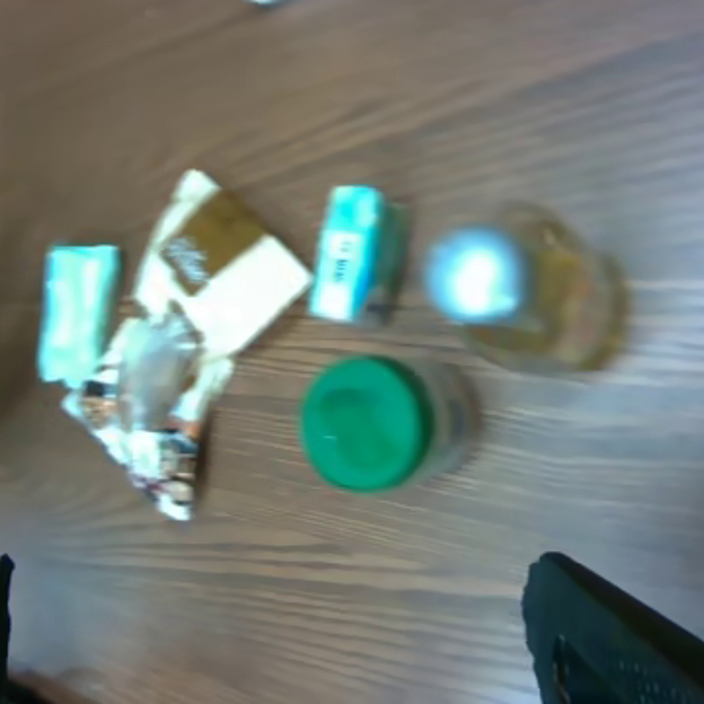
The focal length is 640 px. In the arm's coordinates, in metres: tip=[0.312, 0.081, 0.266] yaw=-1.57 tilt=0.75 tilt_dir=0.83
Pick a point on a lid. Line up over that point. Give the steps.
Lid: at (364, 419)
Where the gripper would land: (593, 439)
Offset right in the image ≈ -0.086 m
Offset up in the image ≈ 0.011 m
Image right, in the arm's axes = (cos(yaw), sin(yaw)) = (cos(-1.57), sin(-1.57)) = (0.001, -1.000)
Image up, in the arm's axes = (-sin(yaw), cos(yaw)) = (1.000, 0.001)
Move = offset right × image right + offset up × image up = -0.086 × (0.001, -1.000) + 0.011 × (1.000, 0.001) = (0.011, 0.086) m
Target = tip + move = (0.312, 0.081) + (0.011, 0.086) = (0.323, 0.167) m
Length of the move = √(0.011² + 0.086²) = 0.087 m
Lined up already (within 0.02 m)? 0.087 ≥ 0.02, so no
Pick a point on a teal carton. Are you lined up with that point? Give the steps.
Teal carton: at (364, 221)
Where the gripper would land: (593, 439)
Offset right in the image ≈ -0.105 m
Offset up in the image ≈ 0.116 m
Image right, in the arm's axes = (cos(yaw), sin(yaw)) = (cos(-1.57), sin(-1.57)) = (0.001, -1.000)
Image up, in the arm's axes = (-sin(yaw), cos(yaw)) = (1.000, 0.001)
Move = offset right × image right + offset up × image up = -0.105 × (0.001, -1.000) + 0.116 × (1.000, 0.001) = (0.116, 0.105) m
Target = tip + move = (0.312, 0.081) + (0.116, 0.105) = (0.428, 0.186) m
Length of the move = √(0.116² + 0.105²) = 0.156 m
Lined up (within 0.02 m)? 0.156 ≥ 0.02, so no
